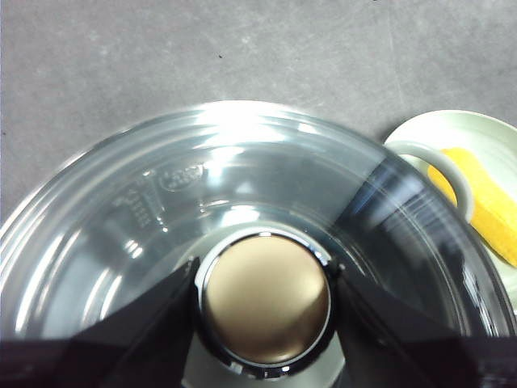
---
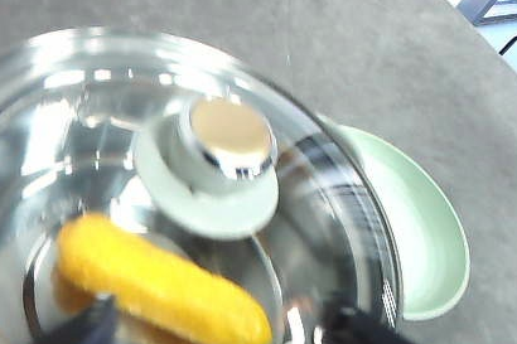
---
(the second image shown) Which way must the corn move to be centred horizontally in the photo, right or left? right
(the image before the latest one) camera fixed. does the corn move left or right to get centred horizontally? left
